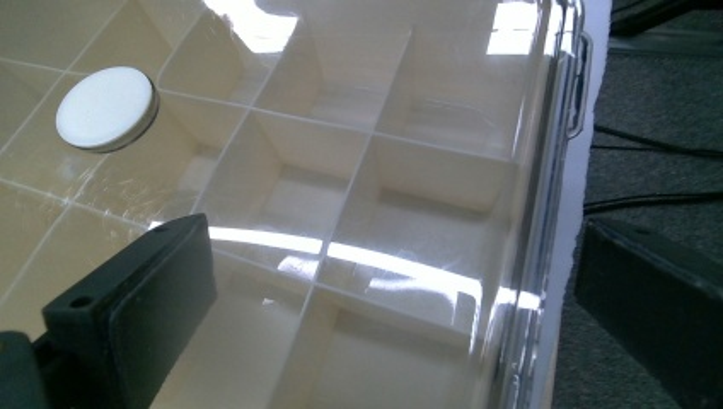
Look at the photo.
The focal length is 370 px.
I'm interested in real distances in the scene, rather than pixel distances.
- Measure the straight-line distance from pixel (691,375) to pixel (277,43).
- Around 8.6 in.
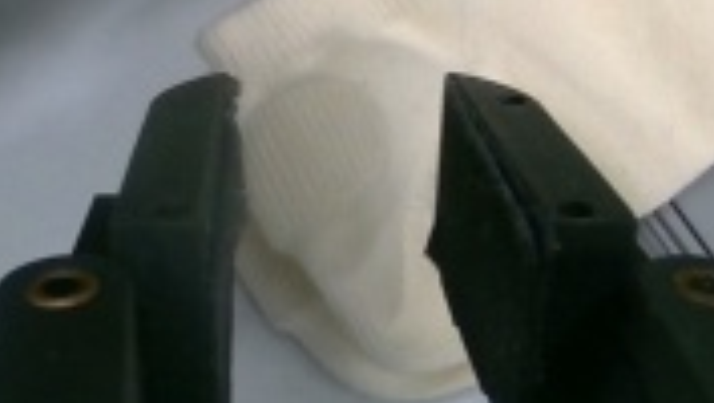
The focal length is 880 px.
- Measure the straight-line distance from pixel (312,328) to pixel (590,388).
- Around 2.5 in.
